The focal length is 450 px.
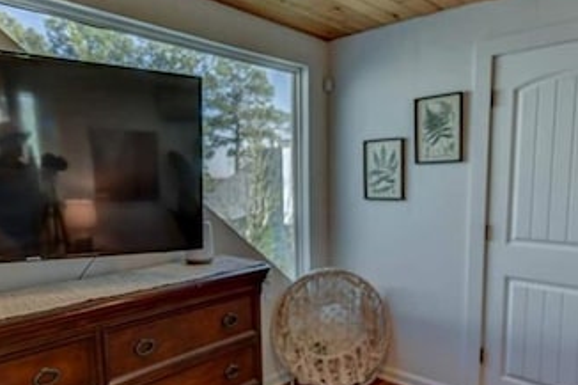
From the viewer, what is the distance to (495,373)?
7.84ft

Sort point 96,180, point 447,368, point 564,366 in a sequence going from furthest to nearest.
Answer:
point 447,368 → point 564,366 → point 96,180

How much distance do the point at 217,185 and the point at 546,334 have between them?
1868 millimetres

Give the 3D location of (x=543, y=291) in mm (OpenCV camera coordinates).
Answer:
(1271, 501, 2211)

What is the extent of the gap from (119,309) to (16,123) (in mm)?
720

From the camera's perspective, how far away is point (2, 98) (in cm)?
153

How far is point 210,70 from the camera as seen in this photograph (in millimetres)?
2498

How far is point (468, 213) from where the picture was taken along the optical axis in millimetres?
2464

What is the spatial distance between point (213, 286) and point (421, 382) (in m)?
1.59

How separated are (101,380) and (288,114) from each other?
1940mm

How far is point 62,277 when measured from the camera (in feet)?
6.08

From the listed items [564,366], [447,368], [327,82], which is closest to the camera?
[564,366]

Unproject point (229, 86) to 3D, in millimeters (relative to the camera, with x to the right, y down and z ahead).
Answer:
(-334, -592, 2600)

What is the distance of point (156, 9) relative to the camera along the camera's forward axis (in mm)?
2168

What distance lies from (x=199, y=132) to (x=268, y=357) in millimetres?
1490

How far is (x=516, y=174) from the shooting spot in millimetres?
2291

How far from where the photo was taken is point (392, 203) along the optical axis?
2.78 m

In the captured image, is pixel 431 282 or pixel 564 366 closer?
pixel 564 366

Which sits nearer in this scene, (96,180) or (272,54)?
(96,180)

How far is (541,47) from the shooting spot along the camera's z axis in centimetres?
219

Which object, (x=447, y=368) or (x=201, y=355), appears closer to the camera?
(x=201, y=355)

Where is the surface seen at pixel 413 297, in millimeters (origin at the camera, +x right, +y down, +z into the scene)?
(766, 648, 2719)

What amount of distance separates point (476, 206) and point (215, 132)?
58.0 inches
